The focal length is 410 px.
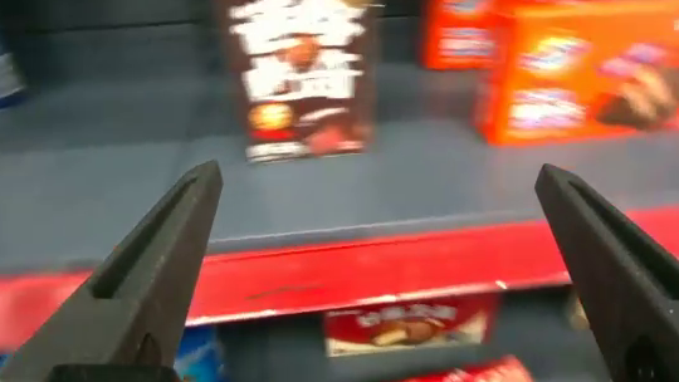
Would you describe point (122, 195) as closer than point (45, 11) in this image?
Yes

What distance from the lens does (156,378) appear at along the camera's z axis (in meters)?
0.061

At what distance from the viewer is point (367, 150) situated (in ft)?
1.091

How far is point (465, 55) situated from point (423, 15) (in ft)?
0.246

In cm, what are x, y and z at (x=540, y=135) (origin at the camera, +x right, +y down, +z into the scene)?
(16.4, -4.6, 32.7)

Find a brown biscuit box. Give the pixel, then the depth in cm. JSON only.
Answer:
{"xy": [294, 64], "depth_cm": 29.3}

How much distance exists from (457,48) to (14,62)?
19.48 inches

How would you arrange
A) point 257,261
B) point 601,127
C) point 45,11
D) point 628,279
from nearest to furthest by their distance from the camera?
point 628,279 → point 257,261 → point 601,127 → point 45,11

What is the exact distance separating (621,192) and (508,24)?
140mm

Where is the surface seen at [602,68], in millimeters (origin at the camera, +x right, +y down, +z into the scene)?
(201, -93, 301)

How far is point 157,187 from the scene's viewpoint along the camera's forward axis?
29.9cm

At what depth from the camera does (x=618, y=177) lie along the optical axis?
284 millimetres

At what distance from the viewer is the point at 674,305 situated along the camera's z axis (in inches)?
2.85

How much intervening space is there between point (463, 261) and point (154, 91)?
1.234 feet

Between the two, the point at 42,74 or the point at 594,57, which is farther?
the point at 42,74

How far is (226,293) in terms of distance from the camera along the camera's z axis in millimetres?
250

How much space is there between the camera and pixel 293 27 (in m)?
0.280

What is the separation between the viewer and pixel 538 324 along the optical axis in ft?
2.220
